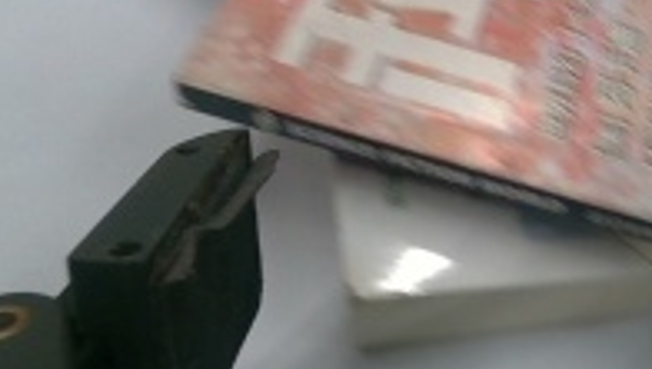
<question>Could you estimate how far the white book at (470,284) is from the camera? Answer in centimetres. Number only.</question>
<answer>11.9</answer>
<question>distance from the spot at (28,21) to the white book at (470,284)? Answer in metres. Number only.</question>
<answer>0.120</answer>
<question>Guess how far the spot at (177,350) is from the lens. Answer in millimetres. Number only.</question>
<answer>75</answer>
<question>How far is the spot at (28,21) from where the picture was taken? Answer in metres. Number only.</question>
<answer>0.175</answer>
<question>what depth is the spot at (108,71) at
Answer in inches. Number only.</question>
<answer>6.6</answer>
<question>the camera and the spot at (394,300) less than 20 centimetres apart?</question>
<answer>yes</answer>
